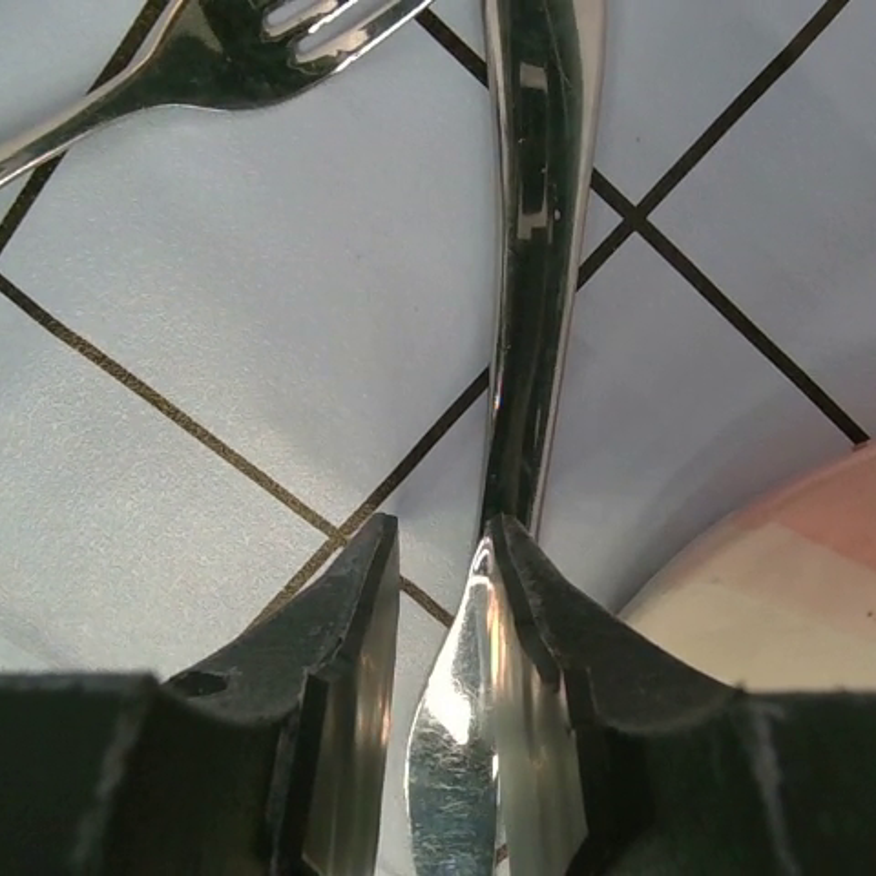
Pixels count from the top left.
Does the end effector need a leftward or rightward shift to align with the silver fork at 238,53? Answer in JSON.
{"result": "left"}
Is the thin silver utensil at 458,783 positioned less than 0.13 metres from the arm's fingertips? Answer in JSON.
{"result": true}
How far forward until the jaws are level with the silver fork at 238,53 in meters? Answer in JSON.
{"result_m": 0.048}
